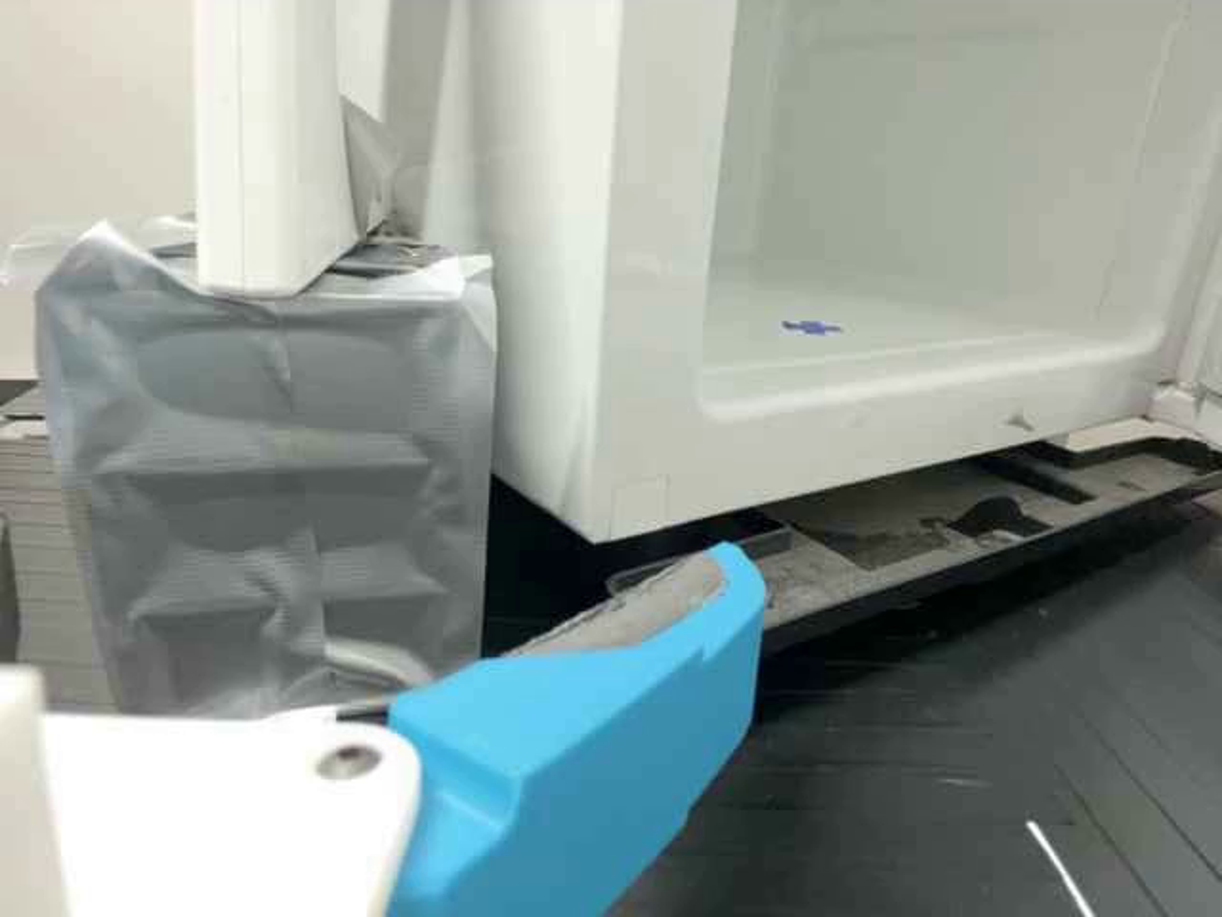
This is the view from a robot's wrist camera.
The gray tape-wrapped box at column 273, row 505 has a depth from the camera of 19.8 cm.
